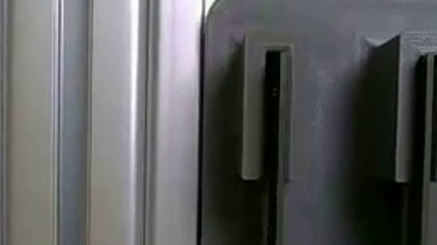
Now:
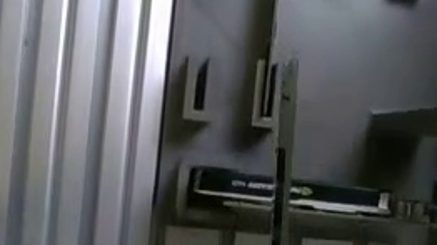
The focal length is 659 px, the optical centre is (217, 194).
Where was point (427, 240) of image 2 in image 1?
out of view
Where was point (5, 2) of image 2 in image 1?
out of view
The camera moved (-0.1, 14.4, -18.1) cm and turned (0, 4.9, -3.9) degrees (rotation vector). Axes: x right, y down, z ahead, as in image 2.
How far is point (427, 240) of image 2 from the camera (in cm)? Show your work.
Match in image 1: out of view, so can't triangulate
Depth: about 39.1 cm
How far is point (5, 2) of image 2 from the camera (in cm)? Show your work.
Match in image 1: out of view, so can't triangulate
Depth: about 35.6 cm
